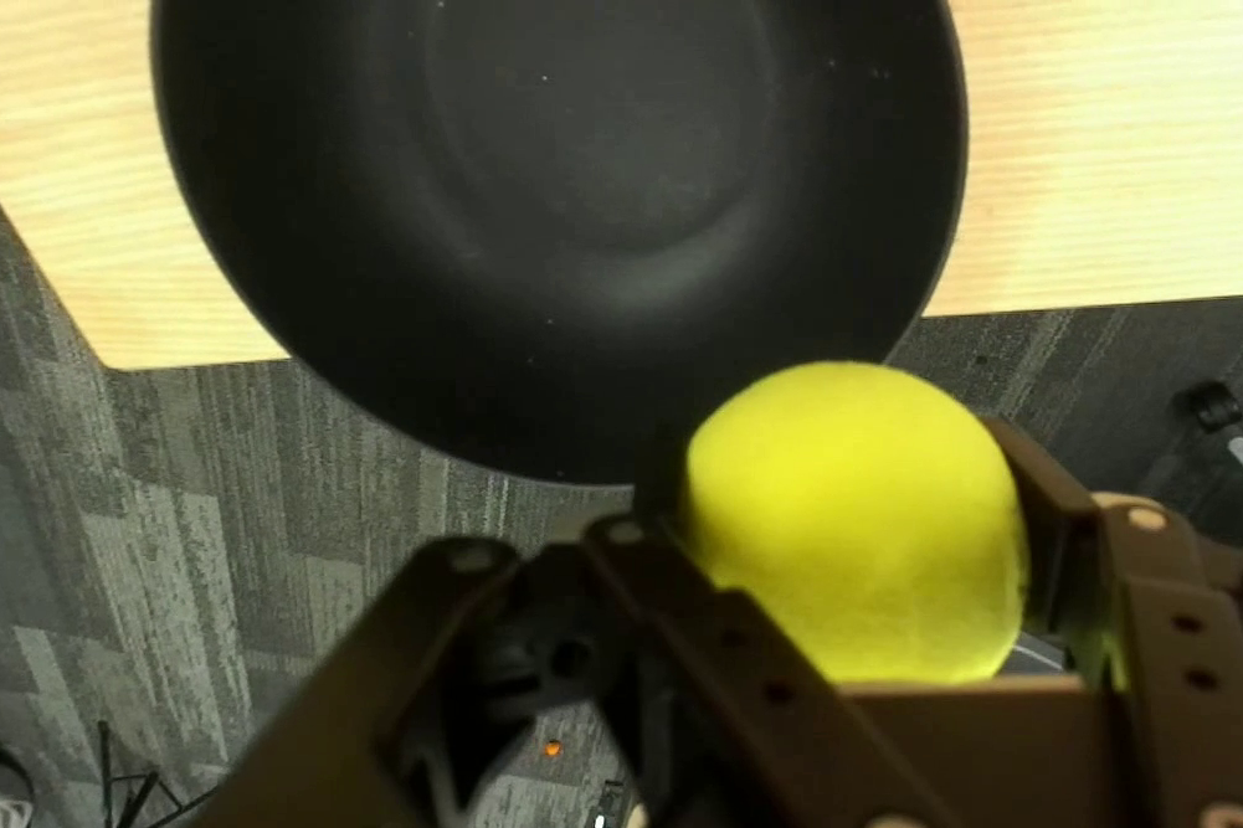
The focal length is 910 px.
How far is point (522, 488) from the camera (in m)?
1.50
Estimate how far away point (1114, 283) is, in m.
0.27
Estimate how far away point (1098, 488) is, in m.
1.47
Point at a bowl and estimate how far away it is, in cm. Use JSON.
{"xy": [596, 137], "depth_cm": 25.4}
